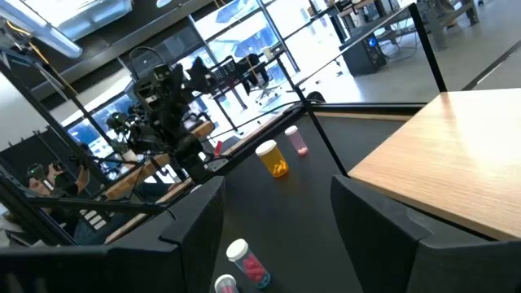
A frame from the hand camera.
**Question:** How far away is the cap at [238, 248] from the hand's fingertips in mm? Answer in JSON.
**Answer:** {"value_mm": 227}

